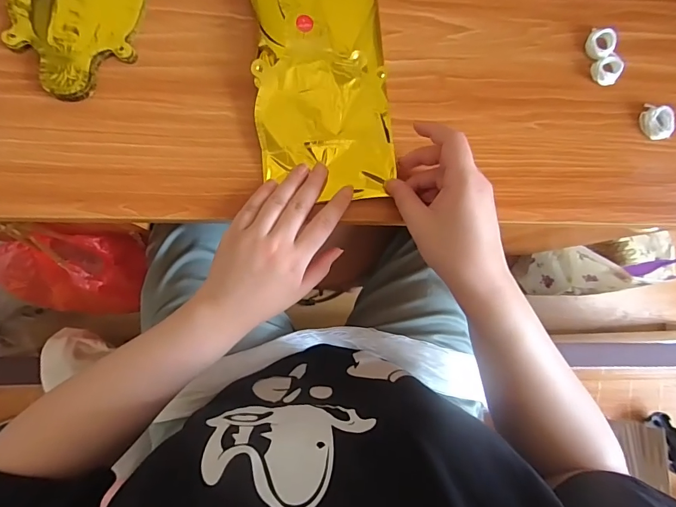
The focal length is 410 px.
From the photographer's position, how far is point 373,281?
2.165 feet

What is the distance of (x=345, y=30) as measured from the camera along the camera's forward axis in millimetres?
392

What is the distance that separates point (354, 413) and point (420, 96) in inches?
11.74

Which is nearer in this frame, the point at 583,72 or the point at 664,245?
the point at 583,72

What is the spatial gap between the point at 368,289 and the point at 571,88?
15.19 inches

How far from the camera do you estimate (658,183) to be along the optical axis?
41.9 cm

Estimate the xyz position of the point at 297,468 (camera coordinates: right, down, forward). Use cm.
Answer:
(-2.6, 14.0, 26.5)

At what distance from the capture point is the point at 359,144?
1.239 ft

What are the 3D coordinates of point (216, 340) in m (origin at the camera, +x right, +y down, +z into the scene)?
(-0.108, 0.077, 0.362)

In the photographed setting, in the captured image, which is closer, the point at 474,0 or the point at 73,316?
the point at 474,0

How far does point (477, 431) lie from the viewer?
0.29 metres

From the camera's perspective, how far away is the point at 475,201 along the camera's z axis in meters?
0.32

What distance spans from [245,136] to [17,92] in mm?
200

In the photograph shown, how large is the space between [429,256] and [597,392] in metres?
0.63

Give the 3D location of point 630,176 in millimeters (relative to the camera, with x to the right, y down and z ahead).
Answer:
(299, -79, 416)

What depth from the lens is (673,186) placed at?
16.44 inches

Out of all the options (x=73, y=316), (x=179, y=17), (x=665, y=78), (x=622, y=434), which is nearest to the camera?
(x=179, y=17)

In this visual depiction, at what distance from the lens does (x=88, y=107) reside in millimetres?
363

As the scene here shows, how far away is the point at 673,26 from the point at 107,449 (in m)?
0.70

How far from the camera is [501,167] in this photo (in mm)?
406

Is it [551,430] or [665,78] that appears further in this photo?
[665,78]

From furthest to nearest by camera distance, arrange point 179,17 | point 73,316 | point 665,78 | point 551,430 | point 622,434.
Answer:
point 73,316
point 622,434
point 665,78
point 179,17
point 551,430

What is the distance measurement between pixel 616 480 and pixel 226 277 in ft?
1.16
